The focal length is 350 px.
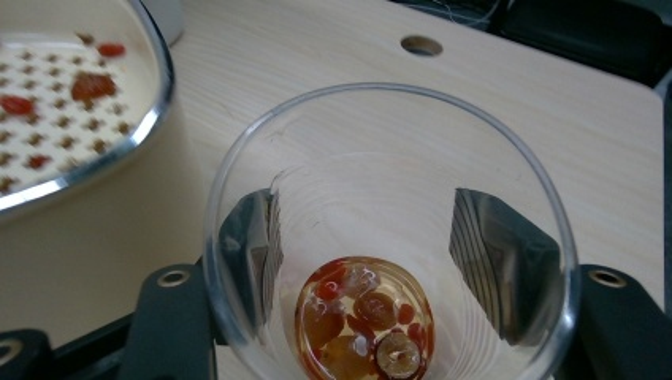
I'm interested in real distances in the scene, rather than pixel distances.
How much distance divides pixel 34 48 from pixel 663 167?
17.45 inches

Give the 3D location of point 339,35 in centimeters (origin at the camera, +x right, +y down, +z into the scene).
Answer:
(0.5, -17.9, 39.9)

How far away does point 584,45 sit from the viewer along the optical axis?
2.931ft

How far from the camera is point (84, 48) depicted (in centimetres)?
15.9

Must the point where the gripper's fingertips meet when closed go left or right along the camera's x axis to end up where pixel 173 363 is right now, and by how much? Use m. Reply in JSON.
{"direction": "left", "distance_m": 0.032}

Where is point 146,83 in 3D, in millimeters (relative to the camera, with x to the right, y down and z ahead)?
(-79, -45, 144)

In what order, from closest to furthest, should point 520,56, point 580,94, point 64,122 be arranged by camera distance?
point 64,122 < point 580,94 < point 520,56

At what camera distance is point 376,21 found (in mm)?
429

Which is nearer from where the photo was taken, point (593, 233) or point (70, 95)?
point (70, 95)

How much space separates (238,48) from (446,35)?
246 mm

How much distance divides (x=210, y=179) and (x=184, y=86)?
122mm

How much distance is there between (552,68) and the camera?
0.386m

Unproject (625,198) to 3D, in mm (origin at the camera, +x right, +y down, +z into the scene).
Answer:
(227, 7, 267)

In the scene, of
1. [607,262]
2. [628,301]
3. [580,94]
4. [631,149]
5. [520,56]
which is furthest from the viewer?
[520,56]

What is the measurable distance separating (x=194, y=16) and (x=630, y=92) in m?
0.493

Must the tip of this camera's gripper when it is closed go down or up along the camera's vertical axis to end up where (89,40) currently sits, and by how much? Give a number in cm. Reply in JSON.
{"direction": "up", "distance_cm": 7.6}

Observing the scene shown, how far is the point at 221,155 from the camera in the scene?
0.870 ft

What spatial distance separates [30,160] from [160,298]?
0.311ft

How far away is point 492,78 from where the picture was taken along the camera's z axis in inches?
14.28

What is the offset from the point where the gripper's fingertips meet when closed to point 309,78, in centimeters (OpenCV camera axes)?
(-3.4, -11.6, 22.7)

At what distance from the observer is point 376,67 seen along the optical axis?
14.19 inches

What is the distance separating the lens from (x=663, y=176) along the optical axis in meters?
0.286

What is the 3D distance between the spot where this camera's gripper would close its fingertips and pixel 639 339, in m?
0.073

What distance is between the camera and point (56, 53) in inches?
6.19

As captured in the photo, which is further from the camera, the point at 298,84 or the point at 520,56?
the point at 520,56

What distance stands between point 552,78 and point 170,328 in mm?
437
